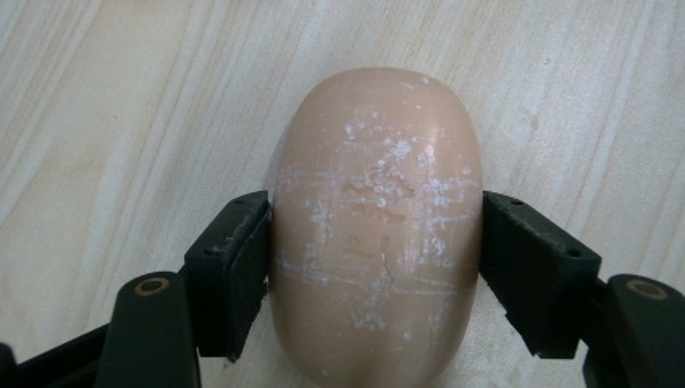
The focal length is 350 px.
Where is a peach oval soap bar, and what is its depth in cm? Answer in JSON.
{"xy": [378, 194], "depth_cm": 7.7}
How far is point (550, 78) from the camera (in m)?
0.11
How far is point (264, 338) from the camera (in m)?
0.12
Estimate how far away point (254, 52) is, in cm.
12.2
